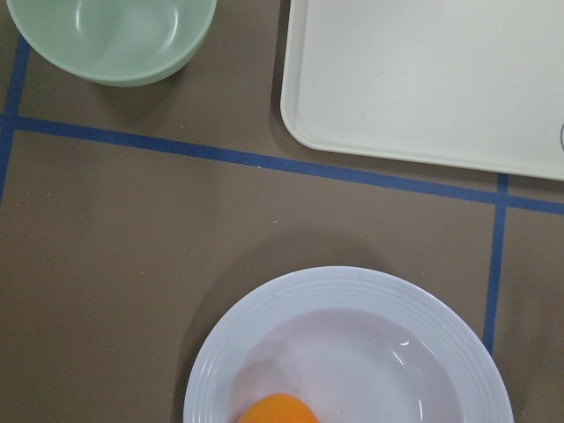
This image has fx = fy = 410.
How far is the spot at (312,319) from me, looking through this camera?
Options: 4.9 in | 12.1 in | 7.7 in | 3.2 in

12.1 in

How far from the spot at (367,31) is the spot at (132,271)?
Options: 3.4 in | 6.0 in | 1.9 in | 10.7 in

10.7 in

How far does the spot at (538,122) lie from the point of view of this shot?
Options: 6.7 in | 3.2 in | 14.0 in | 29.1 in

14.0 in

